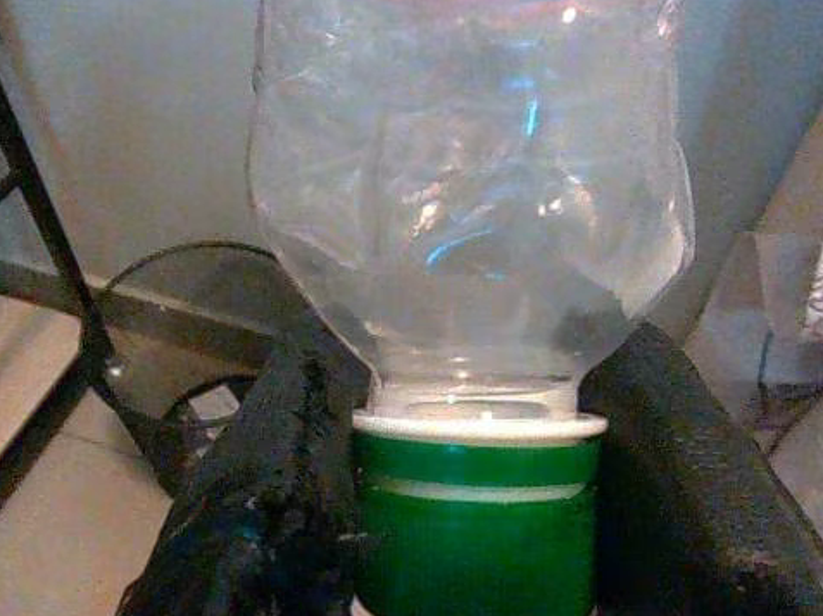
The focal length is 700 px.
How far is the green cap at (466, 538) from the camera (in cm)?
6.9
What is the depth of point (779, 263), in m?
0.41
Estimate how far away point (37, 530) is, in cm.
85.7
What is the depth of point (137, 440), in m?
0.81
